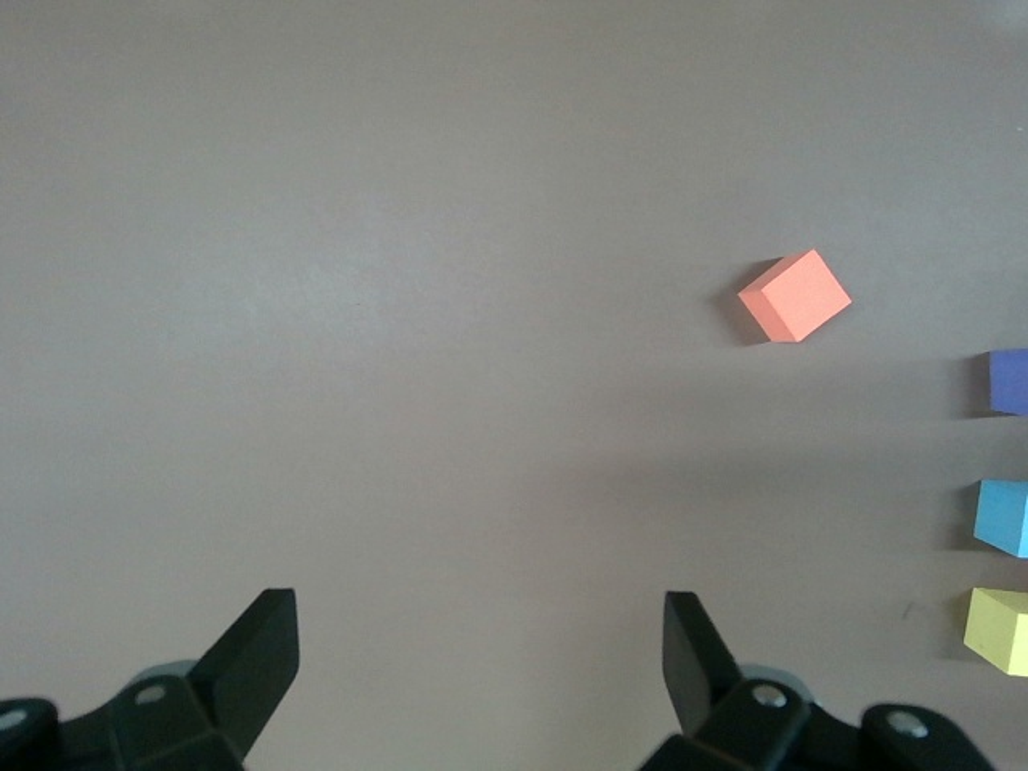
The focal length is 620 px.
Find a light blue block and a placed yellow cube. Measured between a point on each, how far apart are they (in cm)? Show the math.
Light blue block: pixel (1001, 526), depth ≈ 60.6 cm
Placed yellow cube: pixel (998, 619), depth ≈ 61.2 cm
Offset in the image plane ≈ 9.4 cm
Depth offset = 61.2 − 60.6 = 0.6 cm
Total distance = √(offset in the image plane² + depth offset²) = √(9.4² + 0.6²) = 9.4 cm
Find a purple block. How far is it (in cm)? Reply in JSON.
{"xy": [1004, 381], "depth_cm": 60.7}
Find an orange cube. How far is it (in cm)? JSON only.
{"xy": [797, 296], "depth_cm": 55.9}
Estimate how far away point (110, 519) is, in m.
0.656
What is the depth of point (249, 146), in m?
0.614
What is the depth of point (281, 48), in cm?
60.4
